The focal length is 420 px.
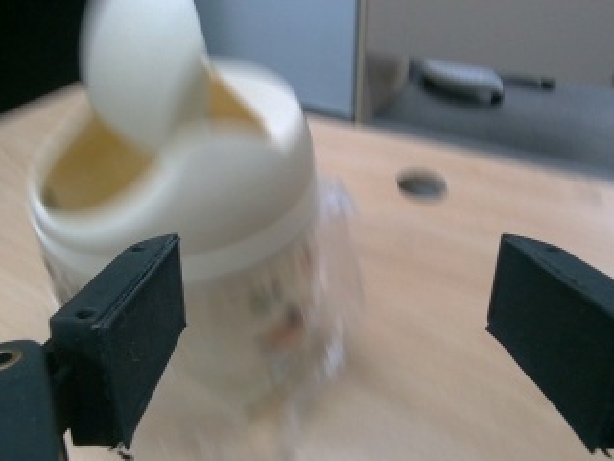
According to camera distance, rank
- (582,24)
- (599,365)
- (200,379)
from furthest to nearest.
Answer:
1. (582,24)
2. (200,379)
3. (599,365)

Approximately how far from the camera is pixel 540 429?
237 millimetres

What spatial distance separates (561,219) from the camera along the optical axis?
37.3cm

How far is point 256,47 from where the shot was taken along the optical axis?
1607 millimetres

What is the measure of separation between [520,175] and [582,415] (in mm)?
400

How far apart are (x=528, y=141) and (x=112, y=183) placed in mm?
1602

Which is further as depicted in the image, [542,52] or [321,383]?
[542,52]

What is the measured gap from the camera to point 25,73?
1.414 meters

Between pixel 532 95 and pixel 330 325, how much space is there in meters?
1.899

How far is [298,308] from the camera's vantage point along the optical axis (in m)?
0.212

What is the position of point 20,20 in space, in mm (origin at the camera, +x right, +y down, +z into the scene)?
(-944, -692, 1343)

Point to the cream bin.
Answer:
(187, 235)

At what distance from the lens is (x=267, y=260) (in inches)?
6.93

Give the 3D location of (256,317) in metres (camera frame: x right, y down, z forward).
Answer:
(-0.024, 0.040, 0.192)

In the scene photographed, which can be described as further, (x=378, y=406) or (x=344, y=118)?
(x=344, y=118)

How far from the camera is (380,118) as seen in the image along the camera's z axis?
1.673 meters

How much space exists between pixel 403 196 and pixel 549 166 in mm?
1211

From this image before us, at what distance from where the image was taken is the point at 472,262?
13.26 inches
